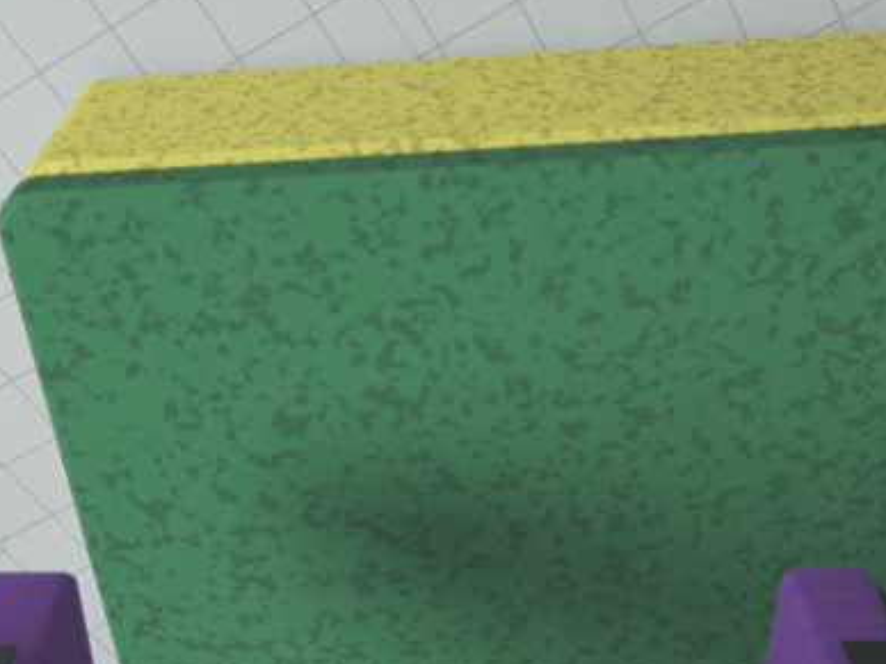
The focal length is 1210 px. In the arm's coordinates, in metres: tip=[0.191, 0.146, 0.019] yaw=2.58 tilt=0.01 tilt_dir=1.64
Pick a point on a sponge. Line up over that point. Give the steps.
Sponge: at (590, 361)
Spot straight below the gripper: (429, 450)
Offset right in the image ≈ 0.016 m
Offset up in the image ≈ 0.011 m
Image right, in the arm's axes = (cos(yaw), sin(yaw)) = (cos(2.58), sin(2.58)) = (-0.846, 0.533)
Image up, in the arm's axes = (-sin(yaw), cos(yaw)) = (-0.533, -0.846)
Move = offset right × image right + offset up × image up = 0.016 × (-0.846, 0.533) + 0.011 × (-0.533, -0.846) = (-0.019, -0.001) m
Goal = tip + move = (0.191, 0.146) + (-0.019, -0.001) = (0.172, 0.145) m
Length of the move = √((-0.019)² + (-0.001)²) = 0.019 m
Lined up before moving (within 0.02 m)? 0.019 < 0.02, so yes
